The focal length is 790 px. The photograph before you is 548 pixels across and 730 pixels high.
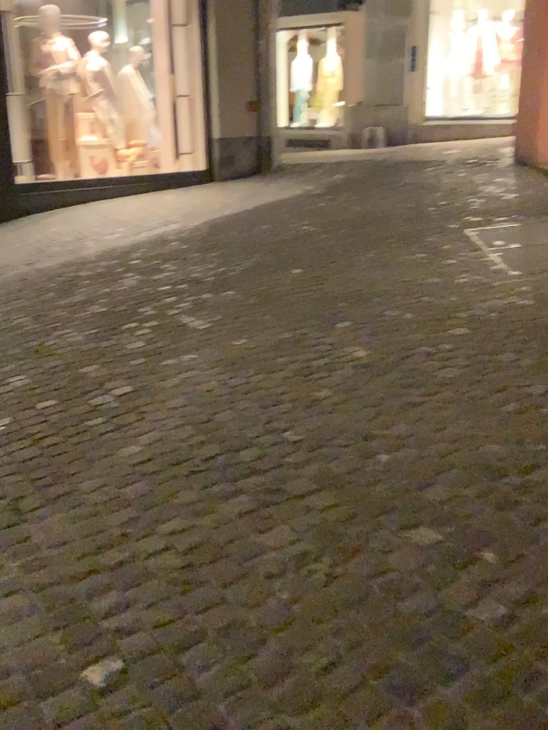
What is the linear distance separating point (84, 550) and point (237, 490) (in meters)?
0.52

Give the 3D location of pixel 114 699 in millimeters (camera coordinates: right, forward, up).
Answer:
(-356, 1821, -746)

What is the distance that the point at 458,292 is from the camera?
4.48 m

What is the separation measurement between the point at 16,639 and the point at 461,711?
1.11 m

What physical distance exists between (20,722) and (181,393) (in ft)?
6.02

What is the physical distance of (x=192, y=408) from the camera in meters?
3.33

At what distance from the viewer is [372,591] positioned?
2070 mm

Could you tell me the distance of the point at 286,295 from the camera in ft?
15.7

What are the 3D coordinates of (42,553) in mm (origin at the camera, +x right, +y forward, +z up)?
(-687, 2416, -562)

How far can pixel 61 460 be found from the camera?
3008 mm

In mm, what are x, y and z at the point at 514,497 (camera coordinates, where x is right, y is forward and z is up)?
(726, 2392, -401)

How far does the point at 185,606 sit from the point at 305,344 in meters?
2.00

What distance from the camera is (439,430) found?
287 cm

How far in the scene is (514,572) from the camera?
2.06m

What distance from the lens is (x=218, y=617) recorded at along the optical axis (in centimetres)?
204

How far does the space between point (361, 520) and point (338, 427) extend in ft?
2.17

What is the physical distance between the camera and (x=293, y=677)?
5.96ft
